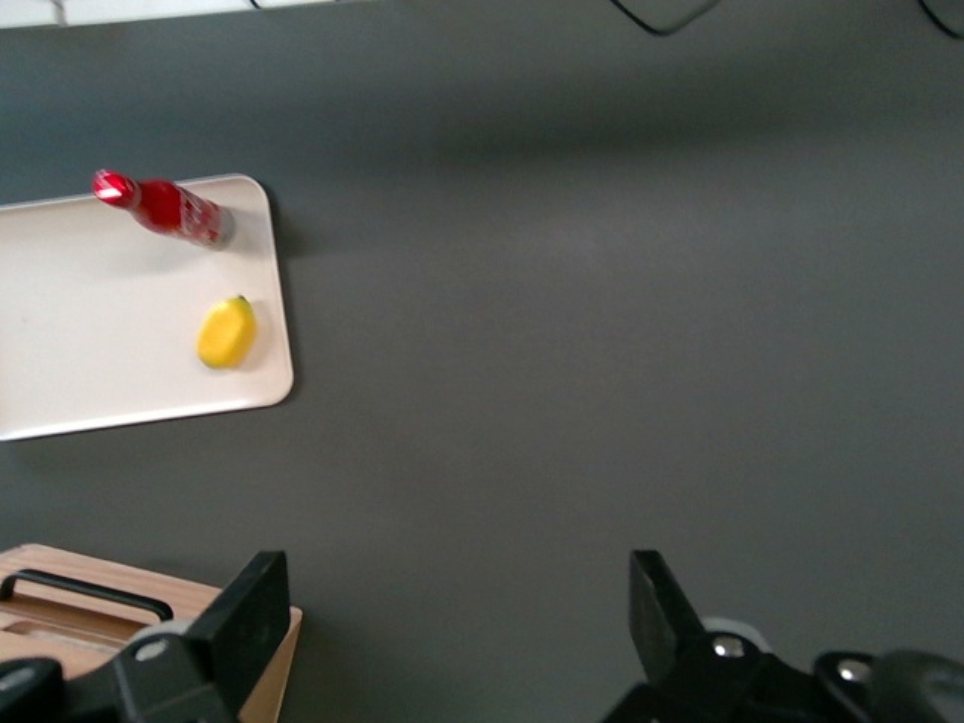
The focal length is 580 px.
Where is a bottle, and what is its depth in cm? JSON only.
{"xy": [161, 207], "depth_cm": 51.0}
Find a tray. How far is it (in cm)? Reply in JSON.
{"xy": [106, 300], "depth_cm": 66.8}
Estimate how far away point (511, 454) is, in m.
0.686
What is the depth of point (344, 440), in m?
0.681
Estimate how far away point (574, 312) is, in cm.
68.4
